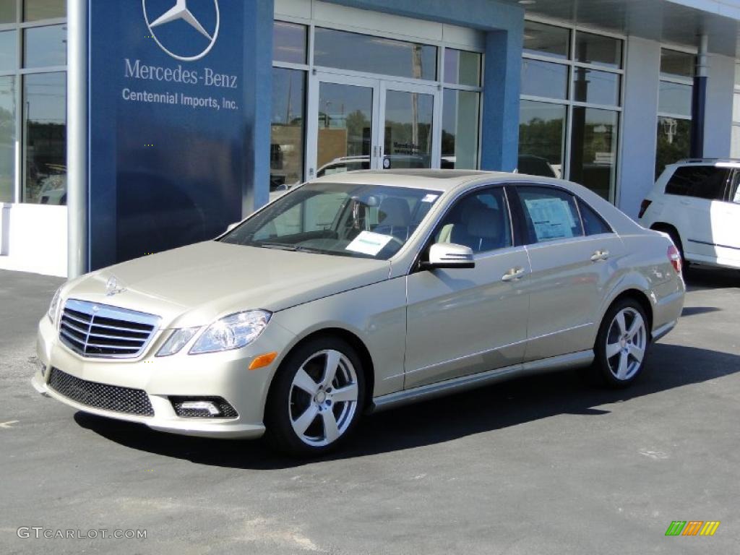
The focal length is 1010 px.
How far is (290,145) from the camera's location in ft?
42.9

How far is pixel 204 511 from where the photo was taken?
4652 millimetres

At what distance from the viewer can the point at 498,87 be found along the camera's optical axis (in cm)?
1555

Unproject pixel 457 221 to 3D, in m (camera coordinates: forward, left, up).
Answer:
(6.40, -0.55, 0.36)

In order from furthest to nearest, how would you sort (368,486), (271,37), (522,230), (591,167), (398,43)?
(591,167) > (398,43) > (271,37) > (522,230) > (368,486)

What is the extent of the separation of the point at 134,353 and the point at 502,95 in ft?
36.8

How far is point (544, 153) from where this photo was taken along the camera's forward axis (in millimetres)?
17297

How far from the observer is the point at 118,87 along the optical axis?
8.05 meters

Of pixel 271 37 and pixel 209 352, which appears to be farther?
pixel 271 37

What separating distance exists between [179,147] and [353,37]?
580 centimetres

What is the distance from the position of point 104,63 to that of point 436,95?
793 centimetres

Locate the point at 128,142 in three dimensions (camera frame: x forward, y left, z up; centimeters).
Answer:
(820, 196, 110)

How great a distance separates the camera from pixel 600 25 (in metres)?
17.5

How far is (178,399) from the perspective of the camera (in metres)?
5.16

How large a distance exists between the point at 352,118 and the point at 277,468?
9.13 meters

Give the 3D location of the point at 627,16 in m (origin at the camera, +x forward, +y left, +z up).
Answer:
(16.47, -4.22, 4.27)

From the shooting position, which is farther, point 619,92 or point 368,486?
point 619,92

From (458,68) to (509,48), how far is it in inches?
32.8

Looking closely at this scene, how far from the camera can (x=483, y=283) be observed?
6289 millimetres

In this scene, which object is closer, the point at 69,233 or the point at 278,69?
the point at 69,233

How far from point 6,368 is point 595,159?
13.2m

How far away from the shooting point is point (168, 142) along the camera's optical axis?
8586mm

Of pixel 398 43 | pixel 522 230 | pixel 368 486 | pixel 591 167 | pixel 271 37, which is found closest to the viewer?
pixel 368 486
